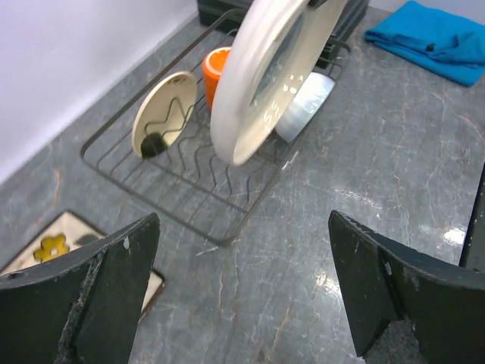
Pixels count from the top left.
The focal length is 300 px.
From the camera's perspective, if the gripper moves sideways to knock the orange cup aside, is the gripper side farthest from the orange cup its right or left?

right

To push the cream bowl at pixel (x=161, y=114) off the nearer of the photo's left and right edges, which side of it do I poke, left or right?

right

